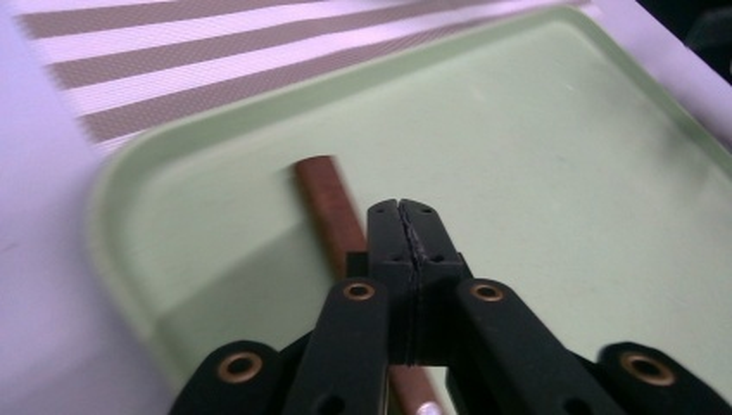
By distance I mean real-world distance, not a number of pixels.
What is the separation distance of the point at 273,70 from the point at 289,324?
0.357 ft

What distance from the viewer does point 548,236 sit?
0.593ft

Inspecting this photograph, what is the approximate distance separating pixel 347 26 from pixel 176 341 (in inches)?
6.65

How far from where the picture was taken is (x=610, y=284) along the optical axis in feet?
0.60

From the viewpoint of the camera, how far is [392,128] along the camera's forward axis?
0.564 ft

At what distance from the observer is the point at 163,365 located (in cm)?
8.9

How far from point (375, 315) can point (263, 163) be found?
0.09 m

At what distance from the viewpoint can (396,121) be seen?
0.17 metres

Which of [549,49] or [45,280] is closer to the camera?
[45,280]

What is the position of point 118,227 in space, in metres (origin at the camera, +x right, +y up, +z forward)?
(-0.070, -0.006, 0.105)

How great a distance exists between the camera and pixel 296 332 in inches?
4.52

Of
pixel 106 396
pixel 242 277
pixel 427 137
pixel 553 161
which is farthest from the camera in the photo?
pixel 553 161

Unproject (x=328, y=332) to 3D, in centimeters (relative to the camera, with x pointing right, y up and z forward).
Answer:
(-0.6, -2.0, 6.0)

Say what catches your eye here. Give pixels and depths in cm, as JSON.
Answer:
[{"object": "brown wooden handle", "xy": [323, 194], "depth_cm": 13.1}]

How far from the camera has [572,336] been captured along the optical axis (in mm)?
158

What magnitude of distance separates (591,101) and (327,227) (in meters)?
0.23

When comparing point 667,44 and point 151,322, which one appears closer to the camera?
point 151,322

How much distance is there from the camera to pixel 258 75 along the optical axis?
0.521 feet
